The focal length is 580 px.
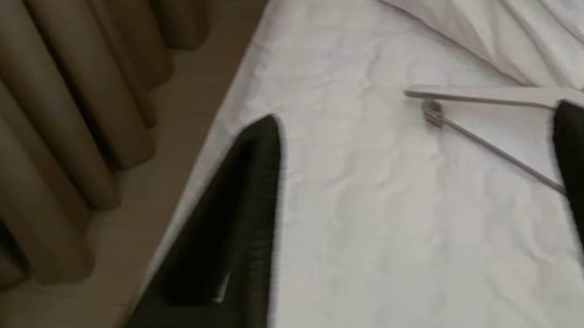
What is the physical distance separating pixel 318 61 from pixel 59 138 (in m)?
0.71

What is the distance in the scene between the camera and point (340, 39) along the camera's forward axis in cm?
99.9

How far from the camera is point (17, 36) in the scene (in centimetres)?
119.9

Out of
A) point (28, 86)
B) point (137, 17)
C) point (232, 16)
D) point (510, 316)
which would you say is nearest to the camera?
point (510, 316)

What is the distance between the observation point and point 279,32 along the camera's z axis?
103.2 cm

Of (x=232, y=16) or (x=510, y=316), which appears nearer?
(x=510, y=316)

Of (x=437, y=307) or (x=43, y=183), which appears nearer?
(x=437, y=307)

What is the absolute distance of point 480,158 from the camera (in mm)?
808

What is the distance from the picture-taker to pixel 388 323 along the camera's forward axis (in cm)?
66.6

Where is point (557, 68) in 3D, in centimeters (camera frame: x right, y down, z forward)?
(39.5, -14.2, 80.7)

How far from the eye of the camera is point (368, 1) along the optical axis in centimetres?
105.2

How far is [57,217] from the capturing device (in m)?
1.35

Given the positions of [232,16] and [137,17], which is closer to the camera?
[137,17]

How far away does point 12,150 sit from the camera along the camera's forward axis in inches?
47.06

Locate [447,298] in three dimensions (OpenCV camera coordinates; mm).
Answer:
(189, 162, 679)

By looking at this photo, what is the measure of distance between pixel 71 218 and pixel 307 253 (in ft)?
2.97

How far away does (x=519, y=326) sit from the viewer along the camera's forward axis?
64.7 cm

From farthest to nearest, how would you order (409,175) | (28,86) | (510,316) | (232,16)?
1. (232,16)
2. (28,86)
3. (409,175)
4. (510,316)

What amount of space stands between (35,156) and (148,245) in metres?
0.38

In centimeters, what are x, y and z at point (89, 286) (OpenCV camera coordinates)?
(-48.6, 29.9, 148.2)

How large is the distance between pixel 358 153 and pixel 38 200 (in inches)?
30.56

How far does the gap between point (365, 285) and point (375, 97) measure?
329 mm

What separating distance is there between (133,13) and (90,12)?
25.2cm
